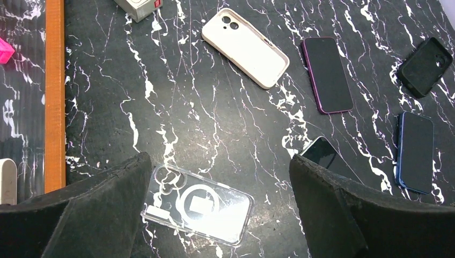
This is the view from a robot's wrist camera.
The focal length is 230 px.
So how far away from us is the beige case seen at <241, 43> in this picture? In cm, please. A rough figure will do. 40
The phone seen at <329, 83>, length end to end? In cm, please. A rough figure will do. 15
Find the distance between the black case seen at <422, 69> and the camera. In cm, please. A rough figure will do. 48
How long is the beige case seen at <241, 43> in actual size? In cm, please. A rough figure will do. 15
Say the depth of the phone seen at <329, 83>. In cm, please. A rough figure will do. 42
